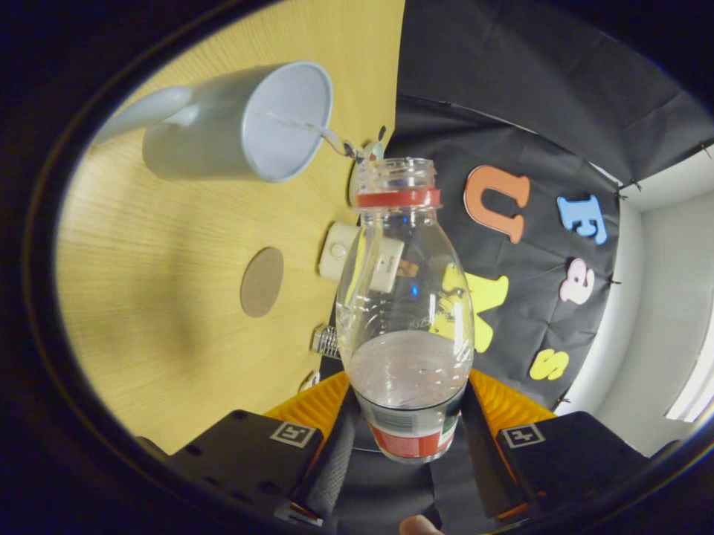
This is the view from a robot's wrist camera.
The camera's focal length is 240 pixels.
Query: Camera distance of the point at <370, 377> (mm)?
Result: 94 millimeters
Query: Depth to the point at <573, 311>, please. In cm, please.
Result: 81.3 centimeters
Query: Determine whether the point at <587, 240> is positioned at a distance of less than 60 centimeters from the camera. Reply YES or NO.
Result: NO
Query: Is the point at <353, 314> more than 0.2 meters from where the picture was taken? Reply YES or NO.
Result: NO
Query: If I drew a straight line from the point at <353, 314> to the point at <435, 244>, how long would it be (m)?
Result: 0.044 meters
